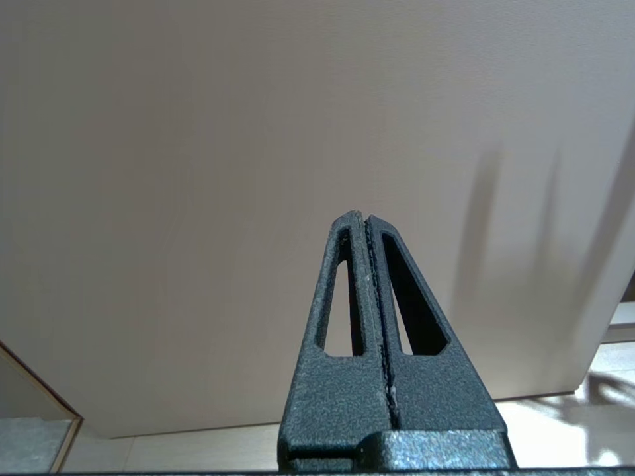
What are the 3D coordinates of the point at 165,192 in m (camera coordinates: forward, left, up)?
(0.495, 0.176, 0.053)

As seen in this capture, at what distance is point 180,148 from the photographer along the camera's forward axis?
0.46 metres

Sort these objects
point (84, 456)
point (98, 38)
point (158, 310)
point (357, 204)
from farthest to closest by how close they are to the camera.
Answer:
point (84, 456) > point (158, 310) > point (357, 204) > point (98, 38)

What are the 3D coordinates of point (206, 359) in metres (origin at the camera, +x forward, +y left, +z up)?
(0.699, 0.182, -0.198)

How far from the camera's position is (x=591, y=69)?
1.362 feet

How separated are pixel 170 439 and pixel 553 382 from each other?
2.440ft

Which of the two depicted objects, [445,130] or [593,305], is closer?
[445,130]

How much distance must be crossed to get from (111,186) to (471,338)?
1.844ft

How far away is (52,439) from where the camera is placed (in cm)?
87.0

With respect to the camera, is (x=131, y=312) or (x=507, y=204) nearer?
(x=507, y=204)

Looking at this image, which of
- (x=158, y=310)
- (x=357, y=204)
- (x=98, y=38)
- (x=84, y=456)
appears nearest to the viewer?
(x=98, y=38)

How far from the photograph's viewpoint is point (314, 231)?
0.54 meters

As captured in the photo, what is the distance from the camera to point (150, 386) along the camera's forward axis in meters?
0.75

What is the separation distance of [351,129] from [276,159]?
3.43 inches

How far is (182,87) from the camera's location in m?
0.42

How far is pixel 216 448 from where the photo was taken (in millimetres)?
824

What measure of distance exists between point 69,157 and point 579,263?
0.65 metres

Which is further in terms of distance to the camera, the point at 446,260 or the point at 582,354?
the point at 582,354

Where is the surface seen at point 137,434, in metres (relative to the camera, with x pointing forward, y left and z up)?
(0.858, 0.362, -0.395)

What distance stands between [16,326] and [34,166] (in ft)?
0.99

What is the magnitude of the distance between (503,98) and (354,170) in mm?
168

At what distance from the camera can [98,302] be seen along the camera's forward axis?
1.998 feet

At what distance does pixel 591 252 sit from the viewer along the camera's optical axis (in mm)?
570
